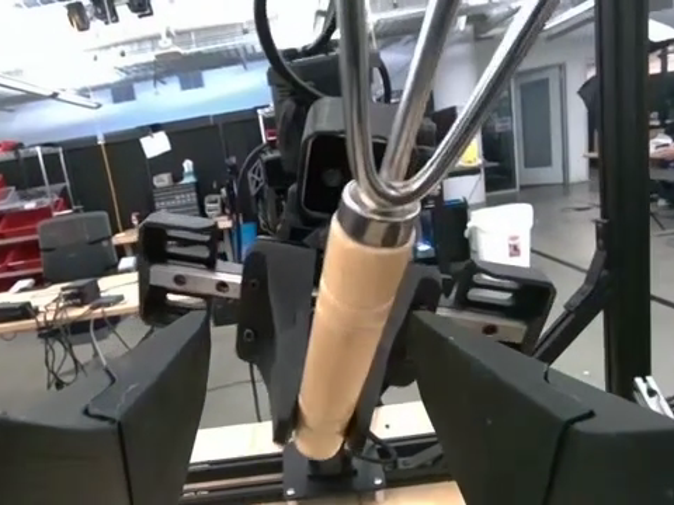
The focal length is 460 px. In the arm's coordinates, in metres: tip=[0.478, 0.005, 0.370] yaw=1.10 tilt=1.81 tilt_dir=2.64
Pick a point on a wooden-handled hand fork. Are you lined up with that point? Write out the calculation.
Wooden-handled hand fork: at (346, 323)
Where the gripper would land if it went straight down: (313, 335)
Error right in the picture ≈ 0.006 m
Error up in the picture ≈ -0.006 m (as if seen from straight overhead; perspective puts the point's pixel above the landing spot)
Picture right, in the arm's axes = (cos(yaw), sin(yaw)) = (cos(1.10), sin(1.10)) = (0.454, 0.891)
Picture up, in the arm's axes = (-sin(yaw), cos(yaw)) = (-0.891, 0.454)
Move = error right × picture right + error up × picture up = 0.006 × (0.454, 0.891) + (-0.006) × (-0.891, 0.454) = (0.008, 0.003) m
Target = tip + move = (0.478, 0.005) + (0.008, 0.003) = (0.486, 0.008) m
Length of the move = √(0.008² + 0.003²) = 0.009 m
Lined up (within 0.02 m)? 0.009 < 0.02, so yes
